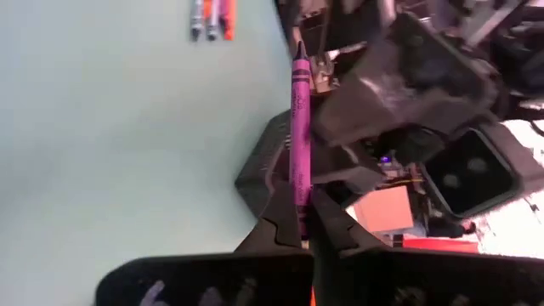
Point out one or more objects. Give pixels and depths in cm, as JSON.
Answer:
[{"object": "purple crayon", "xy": [299, 127], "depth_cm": 11.2}]

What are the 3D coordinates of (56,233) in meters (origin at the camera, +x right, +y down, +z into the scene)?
(-0.120, 0.043, 0.148)

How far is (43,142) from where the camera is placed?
0.147 meters

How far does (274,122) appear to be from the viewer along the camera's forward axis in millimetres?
359

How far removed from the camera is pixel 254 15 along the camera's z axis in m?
0.365

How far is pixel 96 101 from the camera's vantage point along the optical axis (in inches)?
6.87

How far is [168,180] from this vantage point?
0.216 meters

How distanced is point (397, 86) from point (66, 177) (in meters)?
0.190

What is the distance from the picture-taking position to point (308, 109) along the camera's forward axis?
11.6 centimetres

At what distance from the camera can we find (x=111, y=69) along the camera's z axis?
0.608 ft

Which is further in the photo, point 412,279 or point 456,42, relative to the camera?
point 456,42

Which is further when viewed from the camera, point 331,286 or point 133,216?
point 133,216

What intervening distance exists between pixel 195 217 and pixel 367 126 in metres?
0.164

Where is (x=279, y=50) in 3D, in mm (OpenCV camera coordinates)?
(4, -158, 420)

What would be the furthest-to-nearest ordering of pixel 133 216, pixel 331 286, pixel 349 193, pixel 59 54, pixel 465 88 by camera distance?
pixel 349 193 → pixel 133 216 → pixel 59 54 → pixel 465 88 → pixel 331 286

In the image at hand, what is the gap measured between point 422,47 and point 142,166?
0.193m

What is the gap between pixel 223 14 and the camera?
29.7 cm

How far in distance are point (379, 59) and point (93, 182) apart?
0.183 metres
